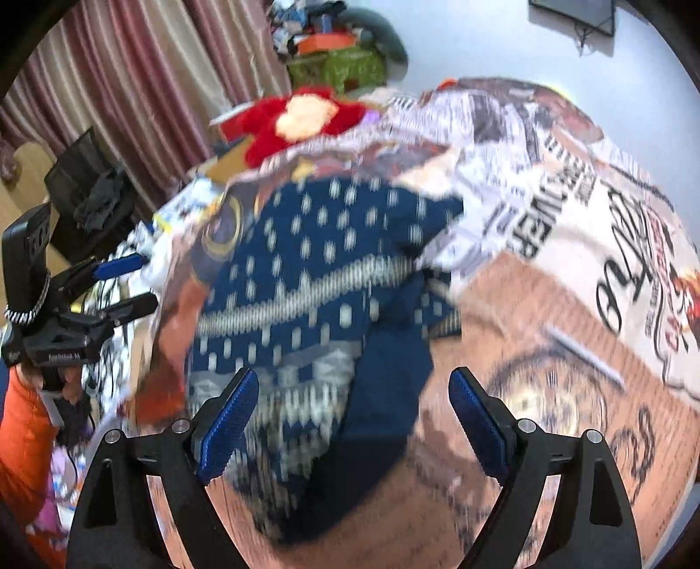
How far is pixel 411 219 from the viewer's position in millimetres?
193

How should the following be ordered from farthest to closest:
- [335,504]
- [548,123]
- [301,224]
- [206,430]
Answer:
[548,123] → [301,224] → [335,504] → [206,430]

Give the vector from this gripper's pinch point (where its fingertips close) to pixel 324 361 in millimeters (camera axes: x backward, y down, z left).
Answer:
(-36, 5, 19)

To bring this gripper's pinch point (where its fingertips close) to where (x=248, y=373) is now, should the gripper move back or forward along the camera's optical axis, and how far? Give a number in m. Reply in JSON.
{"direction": "back", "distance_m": 0.027}

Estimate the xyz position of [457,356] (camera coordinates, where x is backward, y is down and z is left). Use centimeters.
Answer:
(-21.9, 5.3, -9.2)

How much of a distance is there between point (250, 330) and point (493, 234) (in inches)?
11.55

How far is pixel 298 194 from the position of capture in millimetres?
227

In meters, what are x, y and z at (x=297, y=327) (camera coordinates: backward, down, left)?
(-0.191, 0.023, 0.040)

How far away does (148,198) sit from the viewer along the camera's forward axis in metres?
1.203

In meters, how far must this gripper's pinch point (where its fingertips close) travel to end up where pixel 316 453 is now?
0.058

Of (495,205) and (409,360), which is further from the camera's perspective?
(495,205)

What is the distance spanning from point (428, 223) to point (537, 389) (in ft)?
0.555

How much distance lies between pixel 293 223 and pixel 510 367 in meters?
0.228

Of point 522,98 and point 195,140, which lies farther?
point 195,140

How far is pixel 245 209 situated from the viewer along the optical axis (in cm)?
31.3

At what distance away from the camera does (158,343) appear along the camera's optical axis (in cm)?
29.6

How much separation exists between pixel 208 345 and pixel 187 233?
21.9 cm

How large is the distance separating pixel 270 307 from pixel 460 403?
15.8 cm

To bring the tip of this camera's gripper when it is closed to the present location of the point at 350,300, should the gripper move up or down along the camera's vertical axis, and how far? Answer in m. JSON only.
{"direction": "up", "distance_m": 0.033}

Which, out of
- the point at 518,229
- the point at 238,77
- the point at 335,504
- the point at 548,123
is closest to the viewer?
the point at 335,504

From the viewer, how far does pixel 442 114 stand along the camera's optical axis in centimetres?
44.0

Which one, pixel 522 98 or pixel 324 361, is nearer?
pixel 324 361

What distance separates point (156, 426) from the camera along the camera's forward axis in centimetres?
24.9

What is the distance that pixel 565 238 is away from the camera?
9.46 inches

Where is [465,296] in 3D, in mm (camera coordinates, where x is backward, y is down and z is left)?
(-266, 1, -119)

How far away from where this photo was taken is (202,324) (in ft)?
0.714

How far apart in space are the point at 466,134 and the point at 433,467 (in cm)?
52.5
